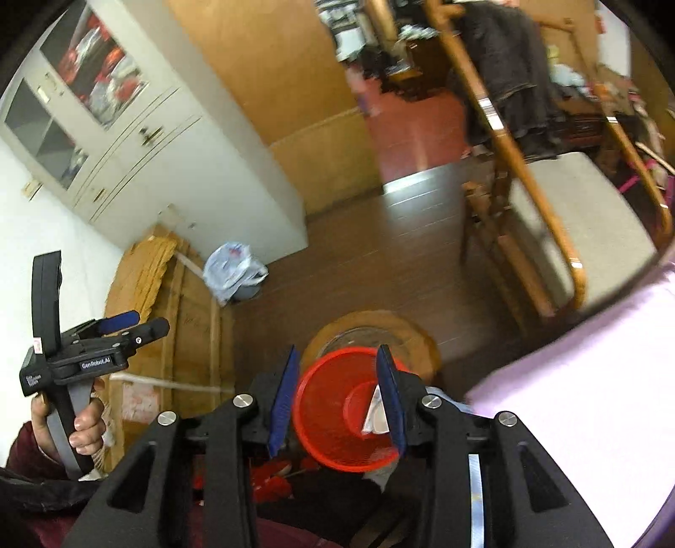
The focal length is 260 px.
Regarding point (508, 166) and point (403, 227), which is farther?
point (403, 227)

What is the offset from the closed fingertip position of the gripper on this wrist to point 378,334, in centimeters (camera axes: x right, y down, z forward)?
(9.1, 7.5, 47.5)

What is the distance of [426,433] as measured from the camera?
6.6 cm

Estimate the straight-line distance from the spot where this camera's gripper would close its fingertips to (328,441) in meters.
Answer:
0.358

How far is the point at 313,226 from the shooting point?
1439 mm

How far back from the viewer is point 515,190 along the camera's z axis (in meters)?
0.529

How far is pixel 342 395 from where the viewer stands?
0.523 meters

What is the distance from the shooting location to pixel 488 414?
0.160 m

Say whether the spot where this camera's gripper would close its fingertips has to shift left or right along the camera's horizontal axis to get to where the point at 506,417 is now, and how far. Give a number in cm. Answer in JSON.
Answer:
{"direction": "right", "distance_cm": 5.2}

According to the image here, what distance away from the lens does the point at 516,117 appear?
1.446 feet

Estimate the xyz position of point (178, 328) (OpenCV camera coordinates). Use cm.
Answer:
(-62.5, 15.7, 86.4)

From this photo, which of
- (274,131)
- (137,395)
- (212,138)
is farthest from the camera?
(274,131)

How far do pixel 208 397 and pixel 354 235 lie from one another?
1.018 m

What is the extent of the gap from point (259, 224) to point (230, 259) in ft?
0.781

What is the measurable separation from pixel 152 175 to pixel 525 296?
1.314 metres

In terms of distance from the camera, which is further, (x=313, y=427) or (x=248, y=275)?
(x=248, y=275)

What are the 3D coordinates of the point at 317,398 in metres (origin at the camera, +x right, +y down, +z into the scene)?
(-0.039, 0.203, 0.447)

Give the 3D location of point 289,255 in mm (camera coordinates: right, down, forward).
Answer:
(-267, -173, 1362)

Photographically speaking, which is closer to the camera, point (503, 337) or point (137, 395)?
point (137, 395)

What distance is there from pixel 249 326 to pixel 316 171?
0.921 m

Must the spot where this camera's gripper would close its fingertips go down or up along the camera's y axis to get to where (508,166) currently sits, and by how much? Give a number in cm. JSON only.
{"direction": "up", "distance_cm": 28.2}

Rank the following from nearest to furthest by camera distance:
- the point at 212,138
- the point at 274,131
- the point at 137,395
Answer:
1. the point at 137,395
2. the point at 212,138
3. the point at 274,131

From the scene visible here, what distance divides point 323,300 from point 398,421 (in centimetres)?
109.5

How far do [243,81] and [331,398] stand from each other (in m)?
1.283

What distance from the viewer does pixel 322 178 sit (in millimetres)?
1423

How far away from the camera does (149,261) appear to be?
31.37 inches

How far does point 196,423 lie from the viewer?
67 millimetres
